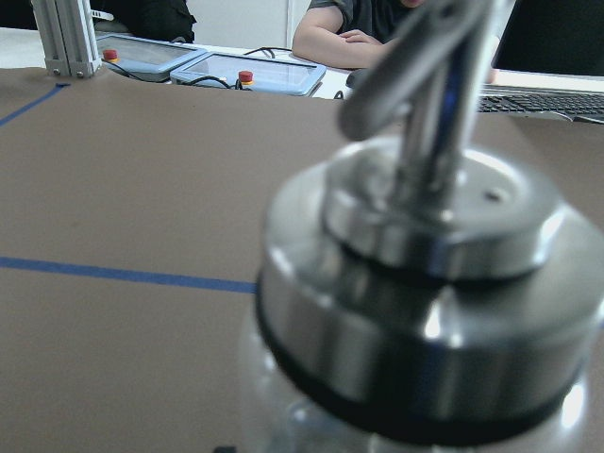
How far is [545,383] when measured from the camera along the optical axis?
166mm

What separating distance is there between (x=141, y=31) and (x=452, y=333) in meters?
1.530

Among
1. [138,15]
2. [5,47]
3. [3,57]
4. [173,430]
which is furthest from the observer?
[138,15]

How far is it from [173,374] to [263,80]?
0.776m

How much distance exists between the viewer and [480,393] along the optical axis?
0.142 m

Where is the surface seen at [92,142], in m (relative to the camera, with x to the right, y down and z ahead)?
(-0.220, -0.087, 0.456)

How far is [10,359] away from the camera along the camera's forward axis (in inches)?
9.15

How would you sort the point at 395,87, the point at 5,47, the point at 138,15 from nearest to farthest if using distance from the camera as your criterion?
the point at 395,87
the point at 5,47
the point at 138,15

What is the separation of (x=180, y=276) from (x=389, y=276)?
0.615ft

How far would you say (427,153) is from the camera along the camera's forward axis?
0.531 ft

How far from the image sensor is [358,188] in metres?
0.160

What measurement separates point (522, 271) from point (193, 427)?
0.536 feet

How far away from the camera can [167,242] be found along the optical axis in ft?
1.070

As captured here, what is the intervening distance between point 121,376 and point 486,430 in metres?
0.178

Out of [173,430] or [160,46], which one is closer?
[173,430]

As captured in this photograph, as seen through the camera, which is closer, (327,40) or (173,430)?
(173,430)

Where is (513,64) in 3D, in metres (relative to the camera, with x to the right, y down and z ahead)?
(0.330, -0.252, 0.683)

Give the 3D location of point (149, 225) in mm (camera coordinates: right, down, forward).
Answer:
(-120, 0, 341)

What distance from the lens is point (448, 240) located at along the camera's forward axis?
144 mm

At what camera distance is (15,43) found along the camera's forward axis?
3.717ft

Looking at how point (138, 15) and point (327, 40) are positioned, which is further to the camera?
point (138, 15)

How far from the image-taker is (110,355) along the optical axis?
0.785 ft

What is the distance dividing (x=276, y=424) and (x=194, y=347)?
0.216 feet
